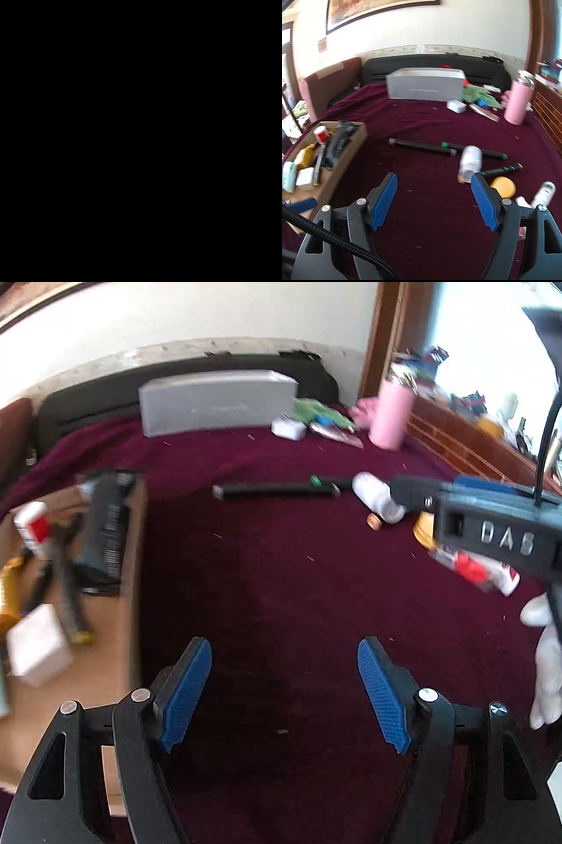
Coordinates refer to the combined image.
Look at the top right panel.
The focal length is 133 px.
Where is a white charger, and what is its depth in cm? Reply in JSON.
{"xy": [456, 105], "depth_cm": 40.4}
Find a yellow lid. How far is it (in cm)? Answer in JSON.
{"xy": [503, 186], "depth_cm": 18.4}
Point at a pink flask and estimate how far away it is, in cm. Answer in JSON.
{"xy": [519, 101], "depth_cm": 33.2}
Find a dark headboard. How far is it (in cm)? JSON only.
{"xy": [436, 62], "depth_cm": 125.9}
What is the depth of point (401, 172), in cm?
24.0
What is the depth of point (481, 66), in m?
1.211
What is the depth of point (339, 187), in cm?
20.0
